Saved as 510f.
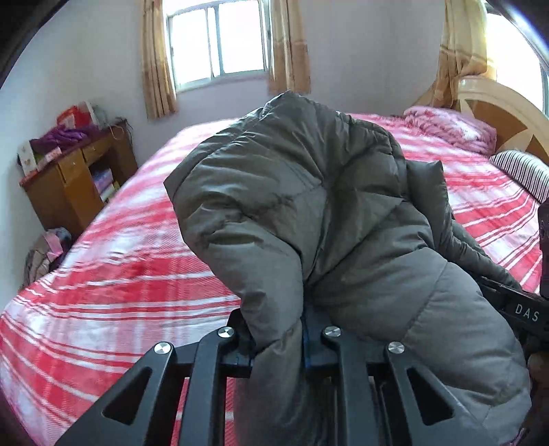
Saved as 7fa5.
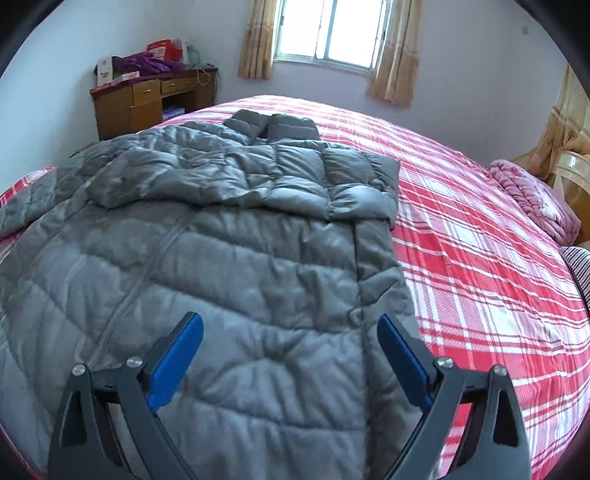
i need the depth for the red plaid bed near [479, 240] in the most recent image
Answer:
273 millimetres
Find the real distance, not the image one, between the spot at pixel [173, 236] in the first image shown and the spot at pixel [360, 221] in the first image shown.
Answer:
285 millimetres
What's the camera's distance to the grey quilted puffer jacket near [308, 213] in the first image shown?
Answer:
110 millimetres
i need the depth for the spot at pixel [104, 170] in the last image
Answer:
226 millimetres
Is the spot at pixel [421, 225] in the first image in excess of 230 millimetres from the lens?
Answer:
no
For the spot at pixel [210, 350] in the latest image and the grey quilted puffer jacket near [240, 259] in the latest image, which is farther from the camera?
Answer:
the grey quilted puffer jacket near [240, 259] in the latest image
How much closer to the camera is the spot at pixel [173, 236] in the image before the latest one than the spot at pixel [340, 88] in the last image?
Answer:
1316 millimetres
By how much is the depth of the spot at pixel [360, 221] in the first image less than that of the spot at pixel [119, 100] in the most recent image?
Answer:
889 millimetres
